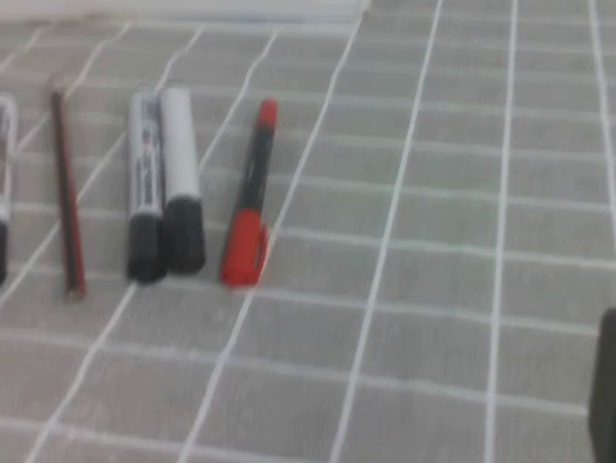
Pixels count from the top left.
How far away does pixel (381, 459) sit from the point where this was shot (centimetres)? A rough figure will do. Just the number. 27
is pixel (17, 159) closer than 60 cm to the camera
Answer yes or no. Yes.
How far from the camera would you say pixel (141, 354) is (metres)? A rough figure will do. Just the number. 0.31
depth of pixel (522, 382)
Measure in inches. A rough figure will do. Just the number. 11
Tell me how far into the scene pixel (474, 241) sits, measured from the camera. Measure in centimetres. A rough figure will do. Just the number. 35
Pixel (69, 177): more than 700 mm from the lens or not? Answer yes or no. No.
